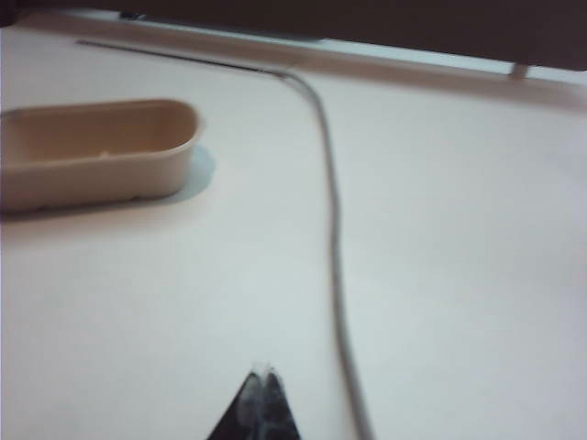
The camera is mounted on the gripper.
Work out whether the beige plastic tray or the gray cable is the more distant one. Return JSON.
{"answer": "beige plastic tray"}
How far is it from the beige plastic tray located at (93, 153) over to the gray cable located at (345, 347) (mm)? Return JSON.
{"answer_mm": 308}
